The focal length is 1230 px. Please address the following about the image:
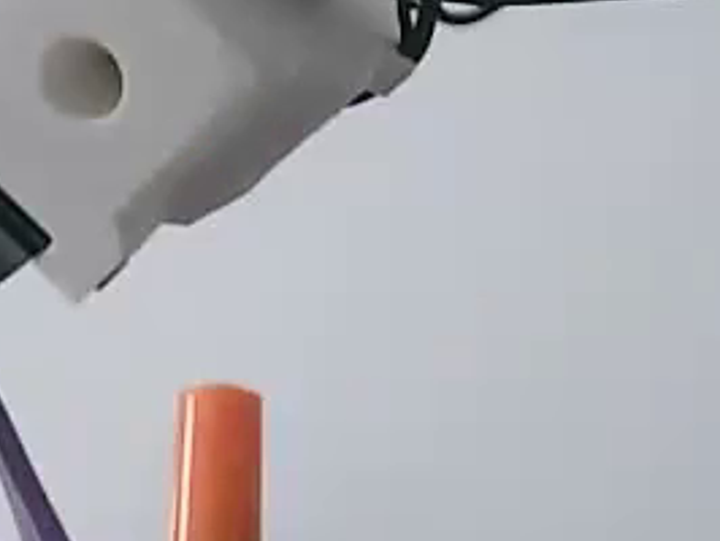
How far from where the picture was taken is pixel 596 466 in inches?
28.37

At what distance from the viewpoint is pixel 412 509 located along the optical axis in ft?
2.610

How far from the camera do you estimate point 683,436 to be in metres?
0.698

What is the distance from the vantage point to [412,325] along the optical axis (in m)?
0.773
